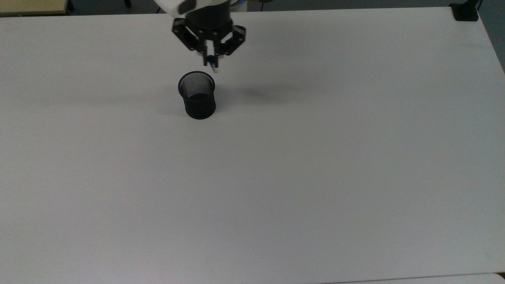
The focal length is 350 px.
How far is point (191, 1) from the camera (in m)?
0.503
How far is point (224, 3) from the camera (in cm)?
54.7
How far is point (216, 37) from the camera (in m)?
0.618
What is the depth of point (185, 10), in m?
0.507
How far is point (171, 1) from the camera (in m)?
0.490
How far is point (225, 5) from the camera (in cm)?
55.0
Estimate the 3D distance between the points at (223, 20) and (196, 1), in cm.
7.6
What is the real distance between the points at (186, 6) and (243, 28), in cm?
14.8
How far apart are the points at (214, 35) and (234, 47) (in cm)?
4.9
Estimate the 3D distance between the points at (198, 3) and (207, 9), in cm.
3.1
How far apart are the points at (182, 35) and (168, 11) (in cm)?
13.1
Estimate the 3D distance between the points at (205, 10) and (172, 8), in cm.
6.8
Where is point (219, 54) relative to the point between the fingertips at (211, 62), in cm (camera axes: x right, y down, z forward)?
2.1, -0.6, -4.3
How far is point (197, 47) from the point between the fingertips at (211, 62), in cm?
5.5
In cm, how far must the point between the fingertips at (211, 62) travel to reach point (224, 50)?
5.5
